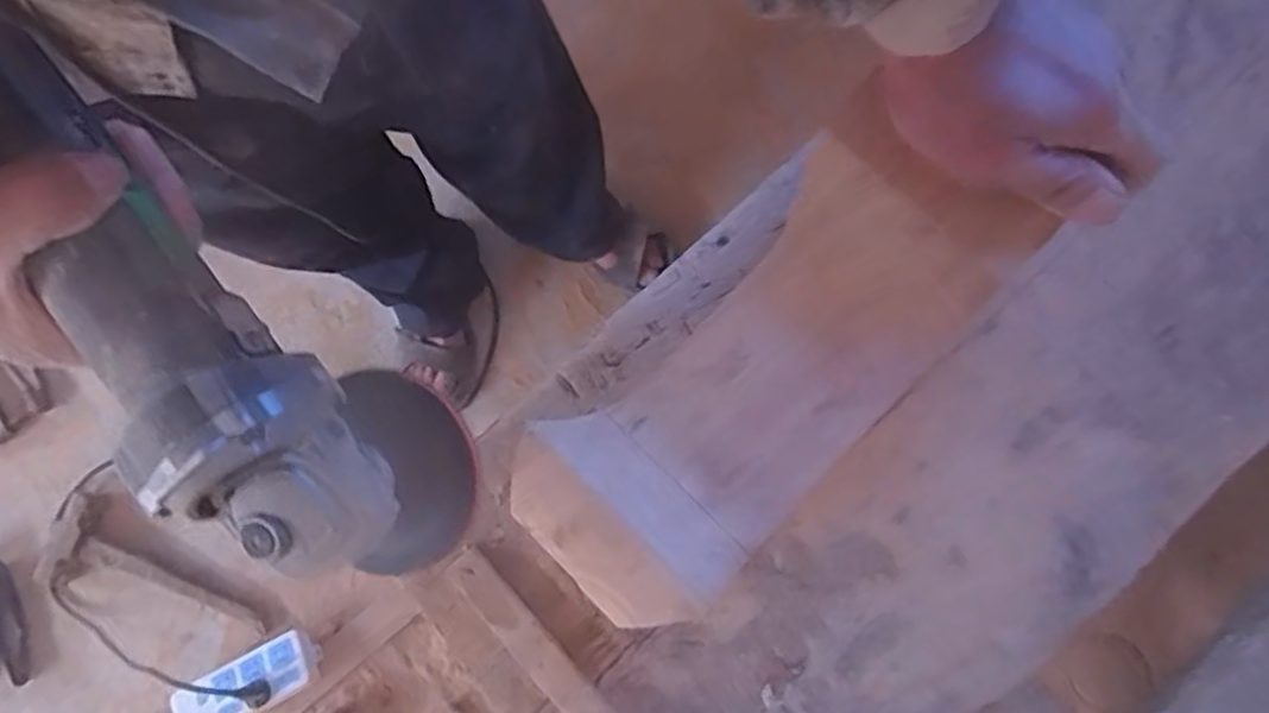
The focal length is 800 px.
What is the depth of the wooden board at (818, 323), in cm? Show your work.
Opposite edges: (1013, 197), (601, 613)
True size ≈ 27.1 cm
Apparent size = √((1013 − 601)² + (613 − 197)²) = 585 px
Depth = focal length × true size / apparent size = 800 × 27.1 / 585 = 37.1 cm
